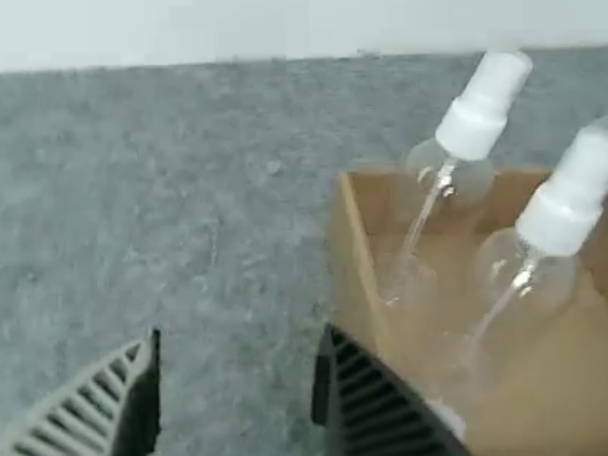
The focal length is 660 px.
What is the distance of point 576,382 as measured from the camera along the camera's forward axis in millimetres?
311

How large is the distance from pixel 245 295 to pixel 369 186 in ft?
0.272

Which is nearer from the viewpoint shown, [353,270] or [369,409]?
[369,409]

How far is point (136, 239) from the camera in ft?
1.089

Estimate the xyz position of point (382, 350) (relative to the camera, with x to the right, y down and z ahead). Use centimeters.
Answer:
(3.2, 4.9, 27.1)

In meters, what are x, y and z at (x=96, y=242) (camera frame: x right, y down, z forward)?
(-0.105, 0.007, 0.328)

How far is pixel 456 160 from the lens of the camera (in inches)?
10.78

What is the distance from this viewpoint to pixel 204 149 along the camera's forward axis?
0.379 m

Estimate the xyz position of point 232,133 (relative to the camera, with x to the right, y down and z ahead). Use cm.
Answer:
(-4.2, -5.6, 39.1)

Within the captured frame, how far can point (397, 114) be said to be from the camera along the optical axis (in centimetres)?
41.8

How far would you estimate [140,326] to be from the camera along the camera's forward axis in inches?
11.83

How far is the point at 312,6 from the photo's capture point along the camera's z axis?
449 mm

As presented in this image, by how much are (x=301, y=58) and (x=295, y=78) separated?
1.71 inches

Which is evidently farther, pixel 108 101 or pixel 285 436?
pixel 108 101

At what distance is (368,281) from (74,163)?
0.589 feet

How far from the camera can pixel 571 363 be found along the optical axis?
31.7 cm

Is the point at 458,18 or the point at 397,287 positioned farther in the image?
the point at 458,18

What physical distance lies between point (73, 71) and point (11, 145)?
2.85 inches

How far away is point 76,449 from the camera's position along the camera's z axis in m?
0.091

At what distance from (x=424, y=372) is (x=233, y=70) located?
0.757 ft

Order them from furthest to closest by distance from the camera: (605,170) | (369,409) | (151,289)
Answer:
1. (151,289)
2. (605,170)
3. (369,409)

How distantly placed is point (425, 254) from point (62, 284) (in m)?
0.180

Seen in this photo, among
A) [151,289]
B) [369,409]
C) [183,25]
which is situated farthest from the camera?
[183,25]
